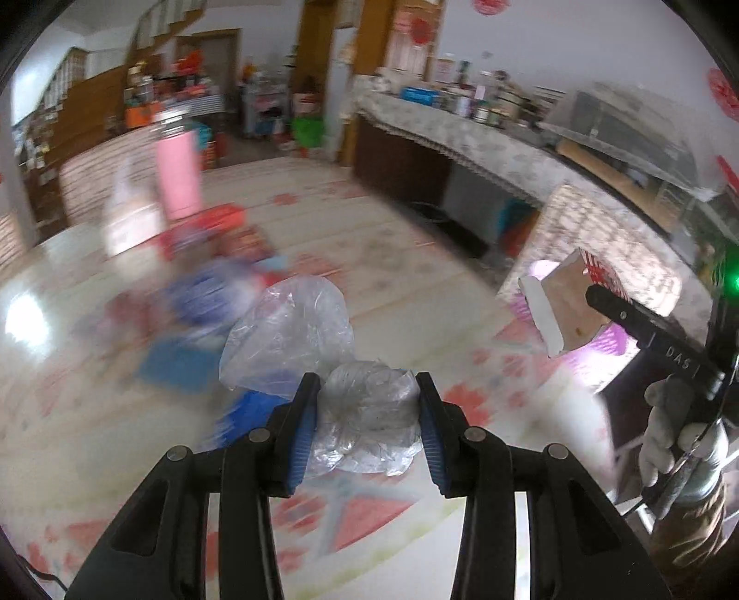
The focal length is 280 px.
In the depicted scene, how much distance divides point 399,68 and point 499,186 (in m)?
2.19

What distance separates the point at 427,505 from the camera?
0.17 m

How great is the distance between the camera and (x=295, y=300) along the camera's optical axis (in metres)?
0.14

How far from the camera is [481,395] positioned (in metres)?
0.24

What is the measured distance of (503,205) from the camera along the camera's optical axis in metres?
1.27

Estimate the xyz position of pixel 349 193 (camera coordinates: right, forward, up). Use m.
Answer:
(-0.034, 0.495, 0.209)

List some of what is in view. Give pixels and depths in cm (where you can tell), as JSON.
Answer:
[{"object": "crumpled clear plastic bag", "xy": [370, 416]}, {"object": "floral worktop", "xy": [393, 259], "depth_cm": 36.8}]

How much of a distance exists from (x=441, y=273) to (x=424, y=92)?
1.21m

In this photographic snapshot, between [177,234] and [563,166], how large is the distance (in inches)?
41.52

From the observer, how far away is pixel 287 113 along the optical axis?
3136 mm

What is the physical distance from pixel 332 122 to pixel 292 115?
43.42 inches

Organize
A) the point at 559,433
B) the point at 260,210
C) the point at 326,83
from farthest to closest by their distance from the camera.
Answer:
the point at 326,83, the point at 260,210, the point at 559,433

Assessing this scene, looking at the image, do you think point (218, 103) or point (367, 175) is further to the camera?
point (218, 103)

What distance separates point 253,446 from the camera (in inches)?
2.64

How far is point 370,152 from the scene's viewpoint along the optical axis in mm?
1498

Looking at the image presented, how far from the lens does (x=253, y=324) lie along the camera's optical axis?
0.14 metres

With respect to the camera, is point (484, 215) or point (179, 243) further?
point (484, 215)

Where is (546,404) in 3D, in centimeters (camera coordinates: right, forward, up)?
(18.6, 24.0, -10.2)
